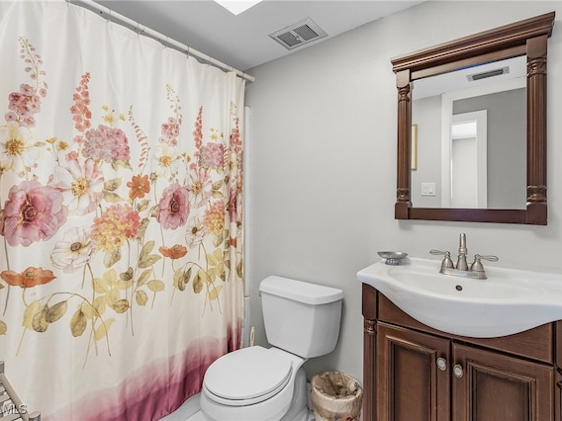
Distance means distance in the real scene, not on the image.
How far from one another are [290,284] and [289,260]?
20 centimetres

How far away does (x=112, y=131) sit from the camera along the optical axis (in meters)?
1.50

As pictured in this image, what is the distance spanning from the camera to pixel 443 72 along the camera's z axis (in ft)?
4.93

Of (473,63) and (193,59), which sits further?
(193,59)

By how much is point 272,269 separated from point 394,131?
1.15 meters

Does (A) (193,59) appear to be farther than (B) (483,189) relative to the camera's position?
Yes

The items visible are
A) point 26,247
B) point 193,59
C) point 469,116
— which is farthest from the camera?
point 193,59

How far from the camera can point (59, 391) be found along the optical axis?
133 centimetres

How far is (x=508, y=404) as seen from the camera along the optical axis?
41.1 inches

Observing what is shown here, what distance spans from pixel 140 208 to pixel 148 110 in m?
0.52

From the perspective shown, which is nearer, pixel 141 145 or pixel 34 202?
pixel 34 202

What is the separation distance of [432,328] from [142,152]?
154 centimetres

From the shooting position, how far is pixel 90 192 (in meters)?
1.42

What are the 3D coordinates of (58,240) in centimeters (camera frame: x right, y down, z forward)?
(-95, 13, 133)

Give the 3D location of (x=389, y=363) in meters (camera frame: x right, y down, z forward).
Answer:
(0.44, 0.62, 1.27)

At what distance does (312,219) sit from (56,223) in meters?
1.31

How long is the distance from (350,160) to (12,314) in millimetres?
1700

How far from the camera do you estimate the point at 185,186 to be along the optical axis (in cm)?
183

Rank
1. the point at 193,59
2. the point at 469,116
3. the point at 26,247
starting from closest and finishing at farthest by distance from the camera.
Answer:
1. the point at 26,247
2. the point at 469,116
3. the point at 193,59

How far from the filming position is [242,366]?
1604mm

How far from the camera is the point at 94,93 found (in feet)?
4.71

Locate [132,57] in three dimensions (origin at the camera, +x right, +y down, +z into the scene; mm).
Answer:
(-750, -768, 1566)

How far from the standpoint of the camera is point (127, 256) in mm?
1556
